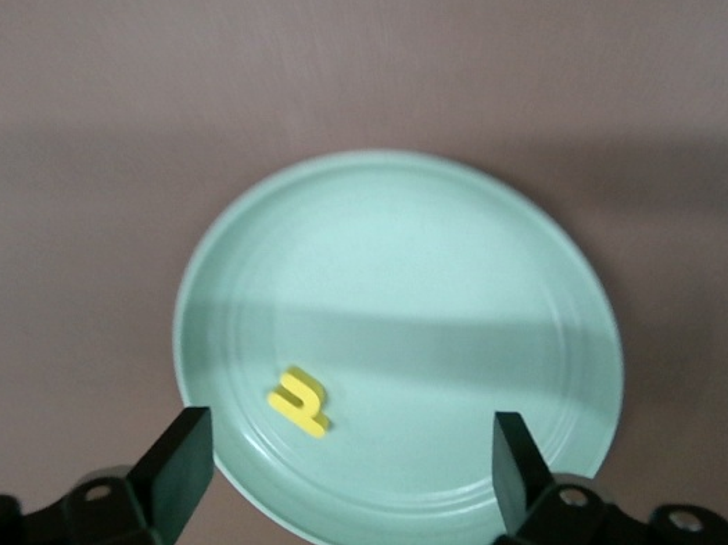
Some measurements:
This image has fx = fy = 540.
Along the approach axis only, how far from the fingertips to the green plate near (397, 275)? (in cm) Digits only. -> 8.8
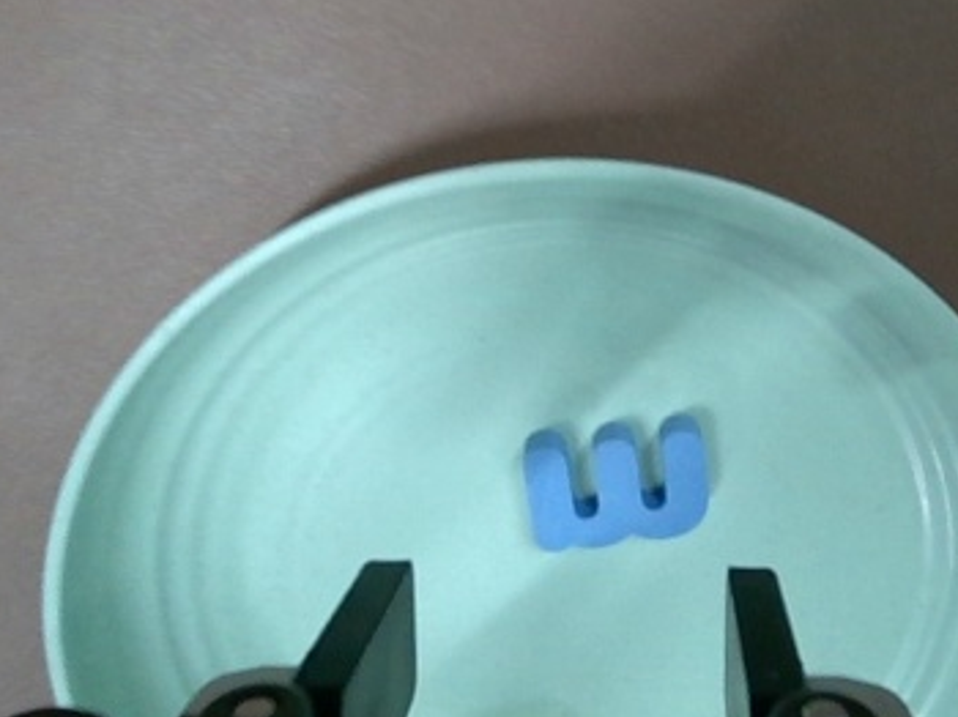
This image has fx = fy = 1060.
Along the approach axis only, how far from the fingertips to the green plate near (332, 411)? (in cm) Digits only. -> 5.2
